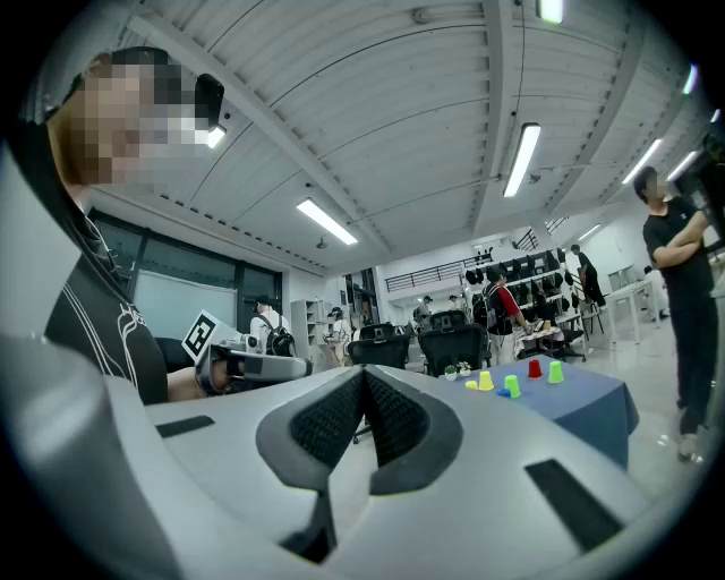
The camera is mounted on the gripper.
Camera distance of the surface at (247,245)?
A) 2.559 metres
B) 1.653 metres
A
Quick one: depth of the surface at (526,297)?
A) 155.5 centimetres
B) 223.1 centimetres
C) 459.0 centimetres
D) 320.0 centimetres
B
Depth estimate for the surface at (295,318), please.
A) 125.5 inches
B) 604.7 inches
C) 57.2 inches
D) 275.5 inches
A
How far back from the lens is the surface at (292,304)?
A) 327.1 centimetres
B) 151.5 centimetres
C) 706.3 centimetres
A
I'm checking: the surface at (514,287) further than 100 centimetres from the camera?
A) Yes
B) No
A
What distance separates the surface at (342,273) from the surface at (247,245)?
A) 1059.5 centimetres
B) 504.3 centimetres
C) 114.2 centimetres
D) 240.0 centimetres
D
